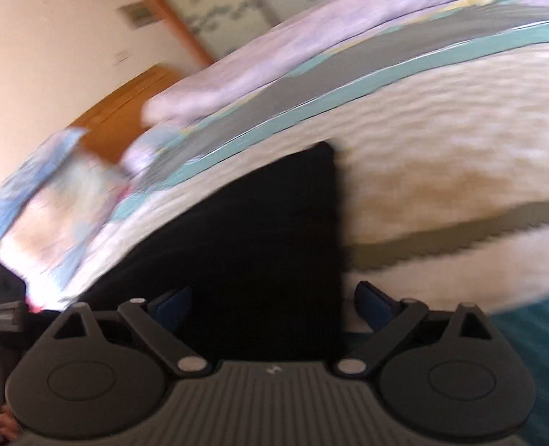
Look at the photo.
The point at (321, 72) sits 53.2 cm from the camera.
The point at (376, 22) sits 65.0 cm from the camera.
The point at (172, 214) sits 45.4 cm from the camera.
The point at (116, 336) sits 7.3 cm from the camera.
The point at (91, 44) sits 117.2 cm from the camera.
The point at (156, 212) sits 52.2 cm from the camera.
